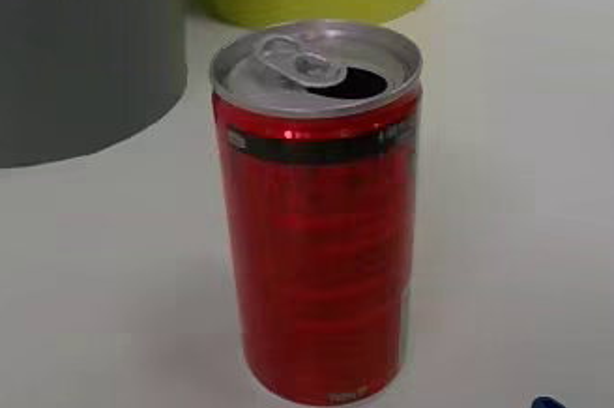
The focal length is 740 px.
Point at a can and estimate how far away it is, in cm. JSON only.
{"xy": [317, 152], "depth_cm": 16.6}
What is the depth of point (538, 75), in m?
0.392
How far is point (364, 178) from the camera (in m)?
0.172
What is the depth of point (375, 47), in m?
0.191
